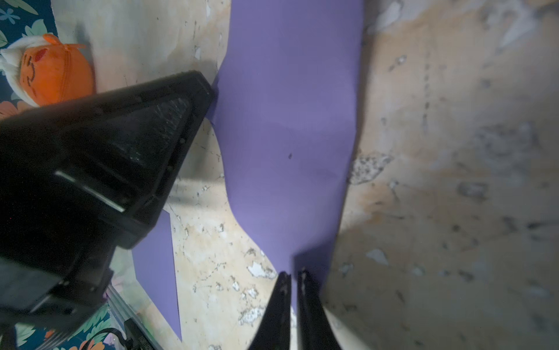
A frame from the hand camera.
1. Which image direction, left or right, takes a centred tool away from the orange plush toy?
right
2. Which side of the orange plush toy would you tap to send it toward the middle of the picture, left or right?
left
